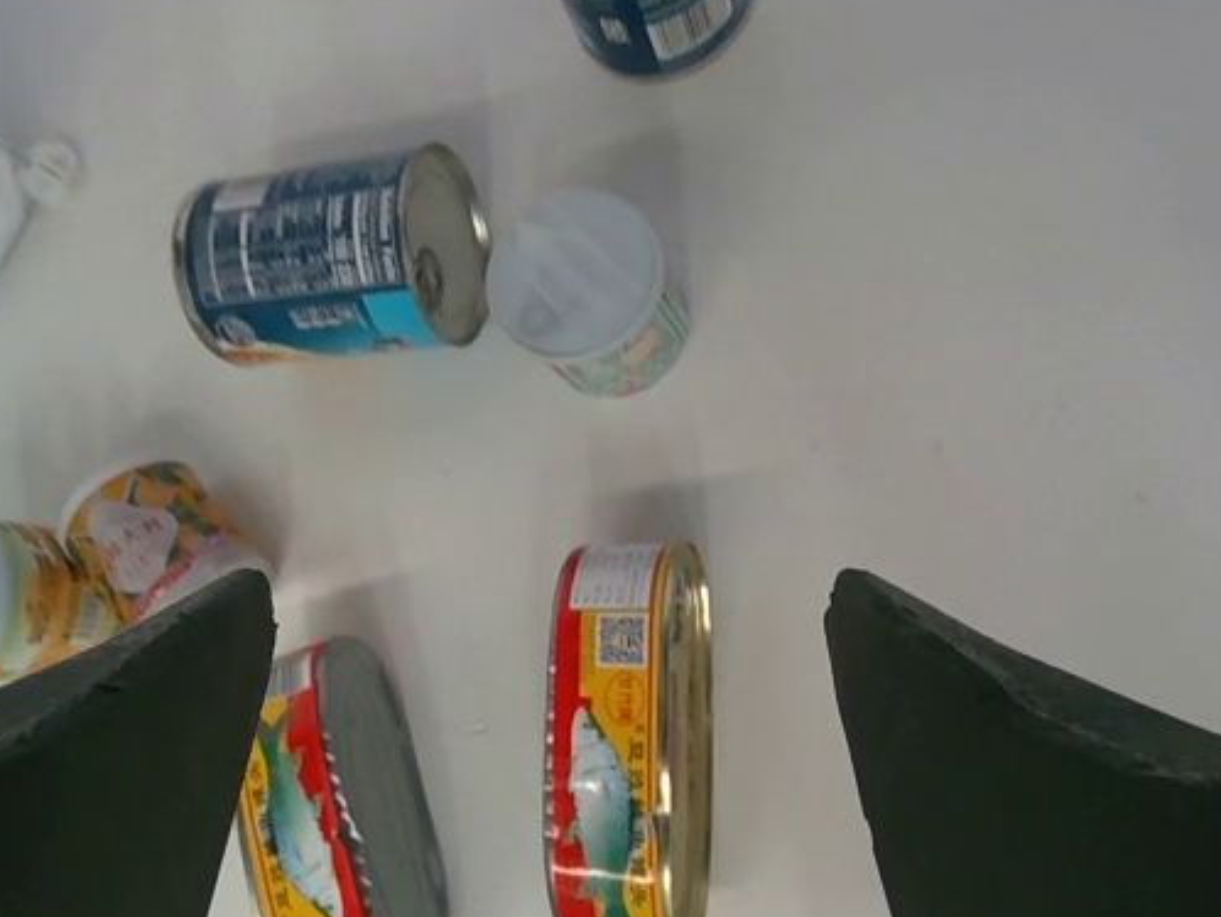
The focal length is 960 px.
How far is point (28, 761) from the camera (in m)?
0.082
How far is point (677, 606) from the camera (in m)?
0.342
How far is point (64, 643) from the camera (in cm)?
43.5
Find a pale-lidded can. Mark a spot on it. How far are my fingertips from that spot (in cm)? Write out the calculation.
Where the fingertips would meet: at (547, 586), depth ≈ 14.9 cm
Pale-lidded can: at (145, 525), depth ≈ 41.3 cm
Forward = object depth − fingertip depth = 41.3 − 14.9 = 26.4 cm
Right of the fingertips ≈ -17.7 cm
Down from the fingertips ≈ 0.4 cm
Distance = √(forward² + right² + down²) = √(26.4² + (-17.7)² + 0.4²) = 31.8 cm
